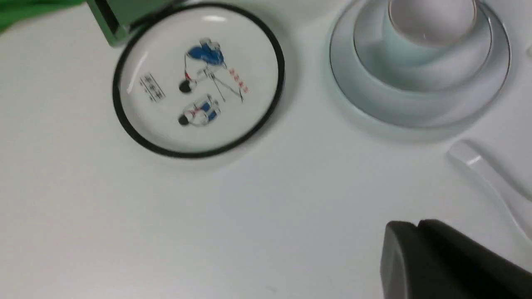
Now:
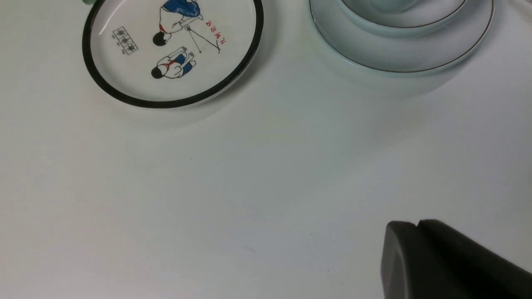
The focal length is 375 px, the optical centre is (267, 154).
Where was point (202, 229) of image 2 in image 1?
[228, 276]
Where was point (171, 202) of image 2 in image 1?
[199, 249]
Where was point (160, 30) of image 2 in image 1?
[186, 77]
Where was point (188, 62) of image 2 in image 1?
[213, 110]
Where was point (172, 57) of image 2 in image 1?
[197, 104]
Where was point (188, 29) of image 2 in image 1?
[213, 77]
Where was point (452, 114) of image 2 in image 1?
[464, 170]
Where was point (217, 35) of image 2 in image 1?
[240, 83]
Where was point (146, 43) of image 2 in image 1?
[173, 90]
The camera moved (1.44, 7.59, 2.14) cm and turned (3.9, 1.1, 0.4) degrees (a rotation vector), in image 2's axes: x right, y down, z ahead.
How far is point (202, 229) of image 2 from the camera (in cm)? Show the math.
In image 1: (228, 276)
Lens distortion: small
With the camera's turn undone = (228, 276) rotated by (-3.9, -1.1, -0.4) degrees = (221, 306)
Shift in y = 306 - 229 = 77 px
Pixels from centre = 306 - 154 = 152 px
Depth = (focal length * move down - pixels from centre * move ahead) / shift = (375 * 7.59 - 152 * 2.14) / 77 = (2846.25 - 325.28) / 77 = 2520.97 / 77 = 32.7 cm
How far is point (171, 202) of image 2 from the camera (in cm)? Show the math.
In image 1: (199, 249)
Lens distortion: small
With the camera's turn undone = (199, 249) rotated by (-3.9, -1.1, -0.4) degrees = (191, 278)
Shift in y = 278 - 202 = 76 px
Pixels from centre = 278 - 154 = 124 px
Depth = (focal length * move down - pixels from centre * move ahead) / shift = (375 * 7.59 - 124 * 2.14) / 76 = (2846.25 - 265.36) / 76 = 2580.89 / 76 = 34.0 cm
